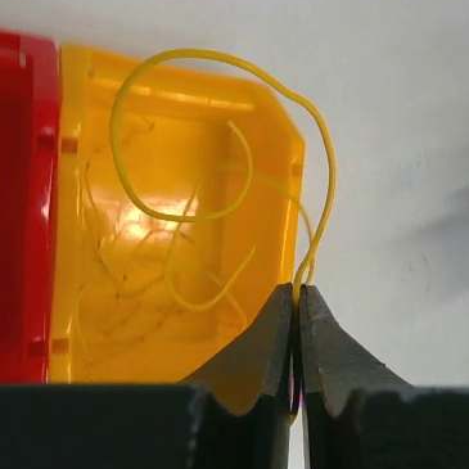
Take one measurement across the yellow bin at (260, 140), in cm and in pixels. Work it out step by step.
Physical span: about 11.8 cm
Opposite edges: (57, 212), (298, 221)
Apparent span = sqrt((298 - 57)^2 + (221 - 212)^2) = 241 px
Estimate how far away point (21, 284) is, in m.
0.21
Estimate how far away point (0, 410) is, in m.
0.03
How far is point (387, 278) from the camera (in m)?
0.41
